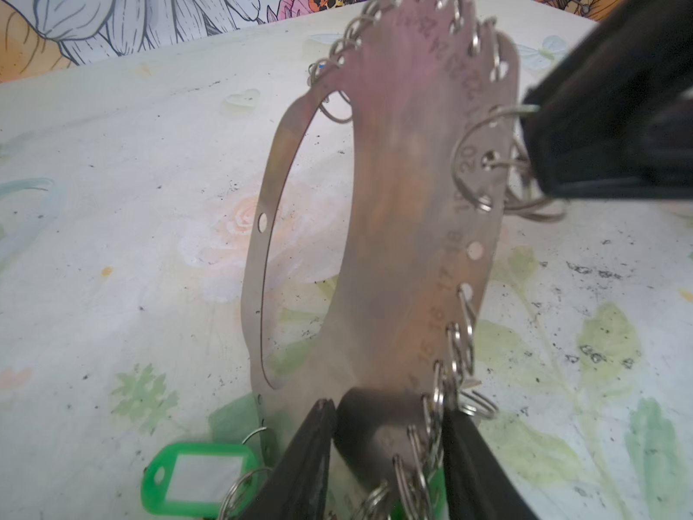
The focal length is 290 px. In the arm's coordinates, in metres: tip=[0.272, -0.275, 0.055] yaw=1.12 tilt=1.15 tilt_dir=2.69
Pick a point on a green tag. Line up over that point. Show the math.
Green tag: pixel (192, 473)
Spot straight below the gripper: (385, 418)
Error right in the picture ≈ -0.079 m
Error up in the picture ≈ -0.009 m
Picture right, in the arm's axes = (cos(yaw), sin(yaw)) = (cos(1.12), sin(1.12)) = (0.436, 0.900)
Picture up, in the arm's axes = (-sin(yaw), cos(yaw)) = (-0.900, 0.436)
Move = error right × picture right + error up × picture up = -0.079 × (0.436, 0.900) + (-0.009) × (-0.900, 0.436) = (-0.026, -0.075) m
Target = tip + move = (0.272, -0.275) + (-0.026, -0.075) = (0.246, -0.350) m
Length of the move = √((-0.026)² + (-0.075)²) = 0.079 m
Already lined up (within 0.02 m)? 0.079 ≥ 0.02, so no
